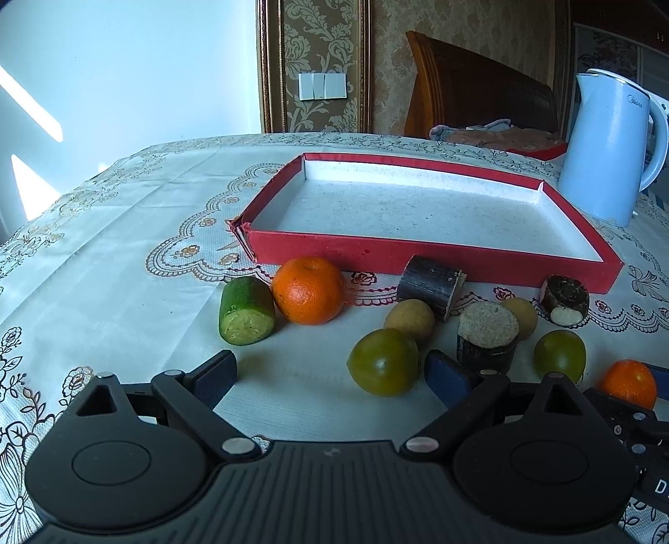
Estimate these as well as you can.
Question: Please compare the spot at (x=161, y=208) and the spot at (x=502, y=88) and say which is nearer to the camera.
Answer: the spot at (x=161, y=208)

Question: the depth at the spot at (x=464, y=214)? Write numbers in words.
Answer: thirty centimetres

Question: From this vantage point, how far off is the spot at (x=414, y=83)? Write numbers in words.
Answer: one hundred eleven centimetres

Question: Let me check the distance from the spot at (x=502, y=88) to the spot at (x=255, y=158). Write numbers in words.
Answer: one hundred sixty-two centimetres

Question: Is it the case that the spot at (x=187, y=184) lies farther from the camera than the spot at (x=255, y=158)?
Answer: no

Question: distance camera the spot at (x=132, y=410)
Write numbers in words.
Answer: seven centimetres

Question: Can you estimate how far the spot at (x=132, y=410) is from the spot at (x=414, y=83)? Write numbers in words.
Answer: one hundred forty-two centimetres

